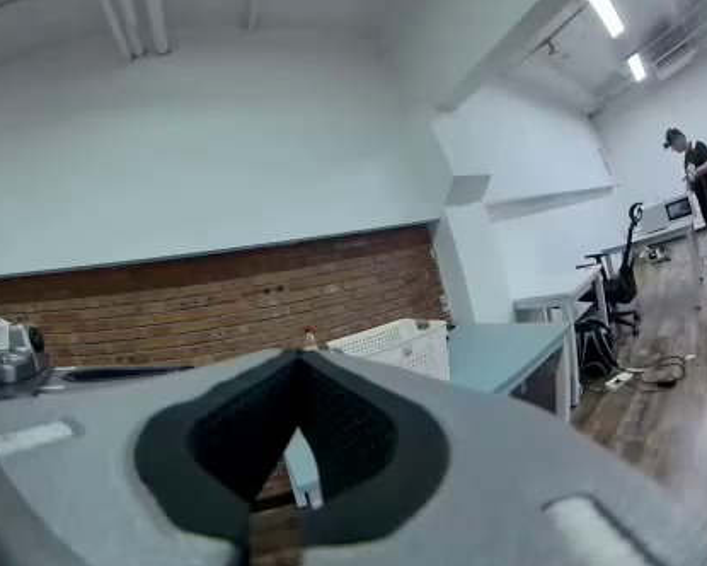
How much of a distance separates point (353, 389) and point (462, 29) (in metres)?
1.882

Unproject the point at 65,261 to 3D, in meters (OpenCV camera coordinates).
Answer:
(-1.278, -0.015, 0.733)

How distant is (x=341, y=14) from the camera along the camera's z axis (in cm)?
135.2

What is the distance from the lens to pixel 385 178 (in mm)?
1502

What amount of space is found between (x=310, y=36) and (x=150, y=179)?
164.8 cm

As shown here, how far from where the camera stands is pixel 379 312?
1.549 m

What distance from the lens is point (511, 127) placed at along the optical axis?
2.298 m

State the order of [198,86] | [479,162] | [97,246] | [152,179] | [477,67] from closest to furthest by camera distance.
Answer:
1. [97,246]
2. [152,179]
3. [198,86]
4. [477,67]
5. [479,162]

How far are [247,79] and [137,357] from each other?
1705 mm

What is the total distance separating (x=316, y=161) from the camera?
1.314m

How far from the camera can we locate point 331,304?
1428 millimetres

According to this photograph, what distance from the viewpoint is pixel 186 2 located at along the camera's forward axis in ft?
2.611

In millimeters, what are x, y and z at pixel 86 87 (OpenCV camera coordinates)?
(-1539, -1078, 710)

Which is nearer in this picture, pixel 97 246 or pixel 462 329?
pixel 97 246

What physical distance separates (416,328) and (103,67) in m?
2.285

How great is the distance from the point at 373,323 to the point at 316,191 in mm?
806

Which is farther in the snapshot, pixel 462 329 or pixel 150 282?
pixel 462 329

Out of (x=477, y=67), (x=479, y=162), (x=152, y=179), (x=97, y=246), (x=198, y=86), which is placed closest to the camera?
(x=97, y=246)

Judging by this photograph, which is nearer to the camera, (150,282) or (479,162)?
(150,282)

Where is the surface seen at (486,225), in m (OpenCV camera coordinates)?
(0.940, -0.361, 1.750)

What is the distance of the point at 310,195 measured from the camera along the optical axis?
4.214 feet

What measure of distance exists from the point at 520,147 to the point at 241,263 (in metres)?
2.824

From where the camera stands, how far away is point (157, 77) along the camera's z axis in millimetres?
920
